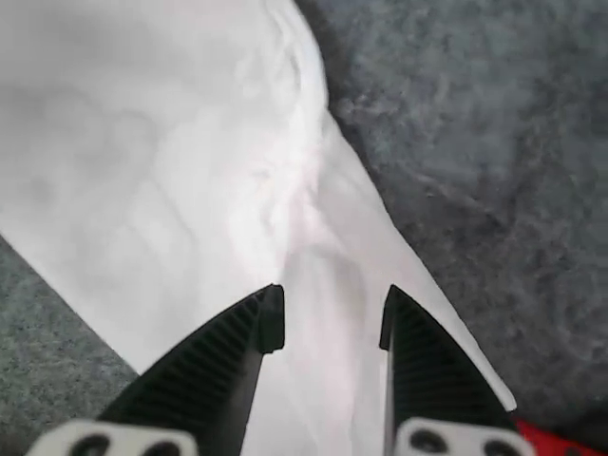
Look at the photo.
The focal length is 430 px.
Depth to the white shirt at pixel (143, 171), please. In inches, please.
Around 6.7 inches.
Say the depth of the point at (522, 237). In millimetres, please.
It's about 186 millimetres away.
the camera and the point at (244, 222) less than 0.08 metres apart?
No.
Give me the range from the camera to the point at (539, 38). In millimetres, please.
It's 163 millimetres away.
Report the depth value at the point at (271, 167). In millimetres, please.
Depth: 171 millimetres.
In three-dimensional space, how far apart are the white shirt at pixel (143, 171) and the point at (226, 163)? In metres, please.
It comes to 0.032 metres.
